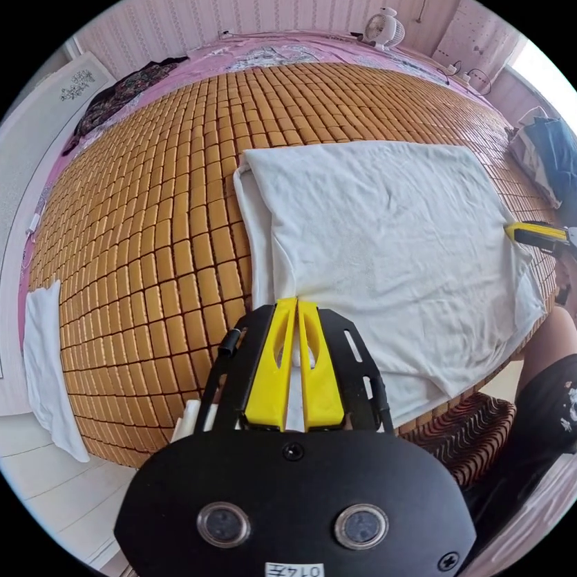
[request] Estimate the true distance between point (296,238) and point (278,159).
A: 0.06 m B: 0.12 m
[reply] B
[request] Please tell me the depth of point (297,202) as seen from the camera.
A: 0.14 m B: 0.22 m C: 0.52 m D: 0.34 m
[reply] B
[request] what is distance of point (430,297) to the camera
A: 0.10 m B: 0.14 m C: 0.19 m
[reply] C
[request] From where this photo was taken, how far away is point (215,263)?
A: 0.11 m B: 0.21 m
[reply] B
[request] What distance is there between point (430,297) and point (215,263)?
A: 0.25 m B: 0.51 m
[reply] A
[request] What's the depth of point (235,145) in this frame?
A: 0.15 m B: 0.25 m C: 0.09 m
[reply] B
